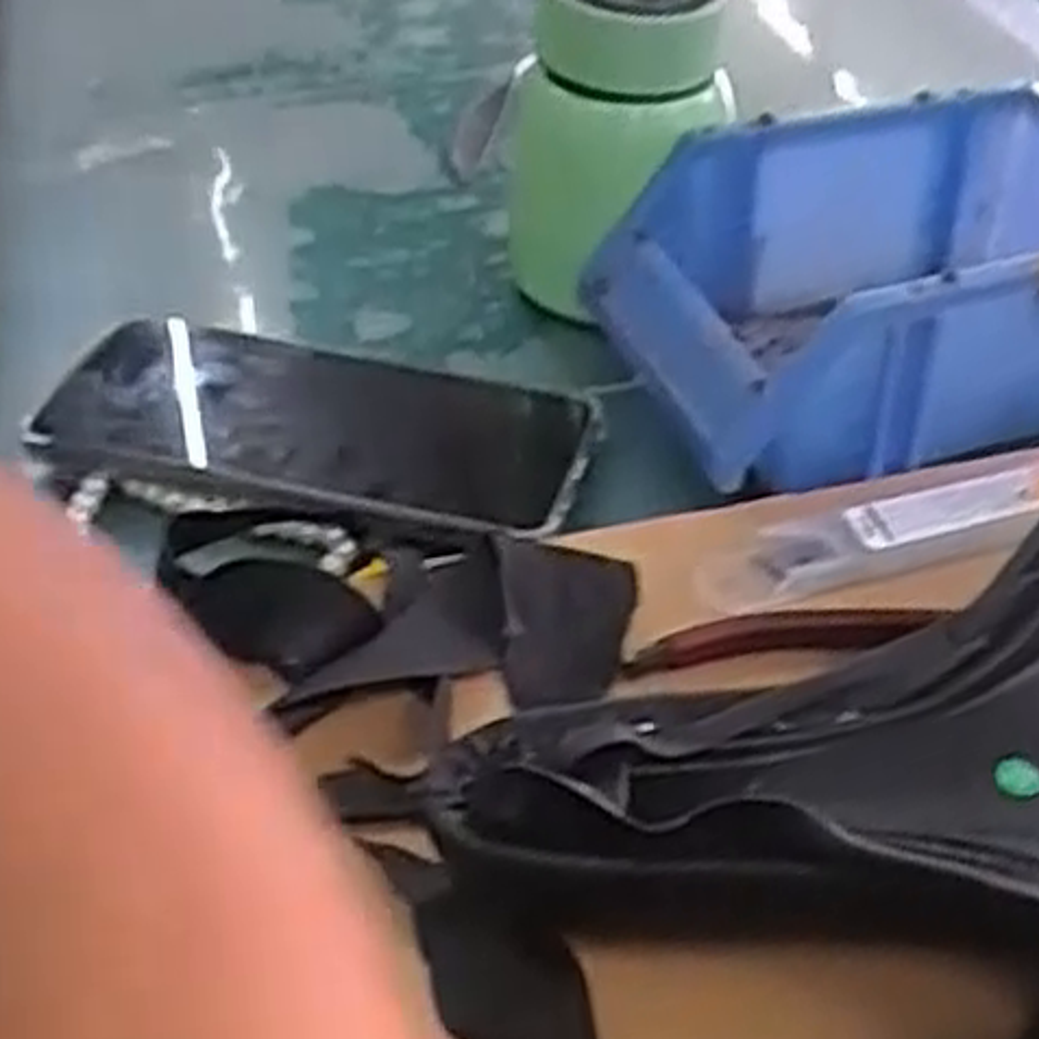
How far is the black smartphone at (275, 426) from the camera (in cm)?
46.5
